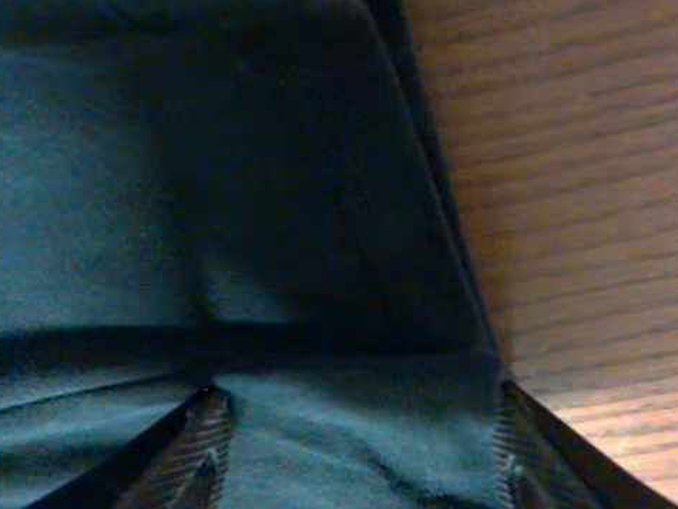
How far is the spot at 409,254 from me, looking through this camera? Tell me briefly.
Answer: The range from the camera to the spot at 409,254 is 79 mm.
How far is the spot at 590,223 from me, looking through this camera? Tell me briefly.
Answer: The range from the camera to the spot at 590,223 is 75 mm.
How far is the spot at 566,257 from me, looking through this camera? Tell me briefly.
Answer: The range from the camera to the spot at 566,257 is 78 mm.
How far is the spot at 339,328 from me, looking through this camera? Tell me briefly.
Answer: The range from the camera to the spot at 339,328 is 87 mm.
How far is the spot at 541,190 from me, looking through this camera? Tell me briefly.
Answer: The range from the camera to the spot at 541,190 is 73 mm.
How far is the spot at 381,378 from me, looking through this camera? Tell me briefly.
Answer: The range from the camera to the spot at 381,378 is 89 mm.
